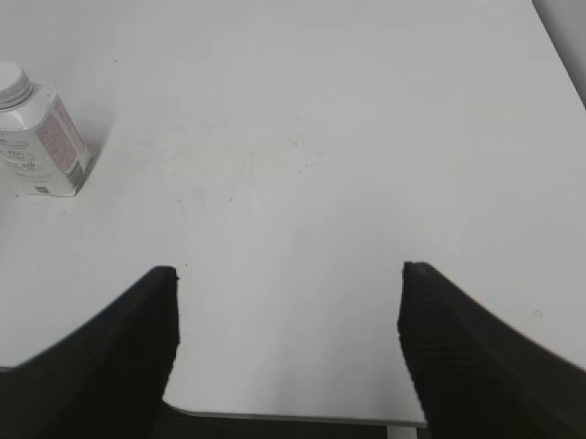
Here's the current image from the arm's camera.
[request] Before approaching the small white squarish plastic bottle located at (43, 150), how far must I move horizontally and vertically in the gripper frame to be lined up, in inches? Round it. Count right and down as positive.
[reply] (-8, 2)
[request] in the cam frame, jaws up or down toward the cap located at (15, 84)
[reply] up
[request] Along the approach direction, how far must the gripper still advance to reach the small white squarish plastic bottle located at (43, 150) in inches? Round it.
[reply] 11
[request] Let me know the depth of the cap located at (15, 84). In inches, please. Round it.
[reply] 14
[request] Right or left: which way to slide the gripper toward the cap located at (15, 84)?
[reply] left
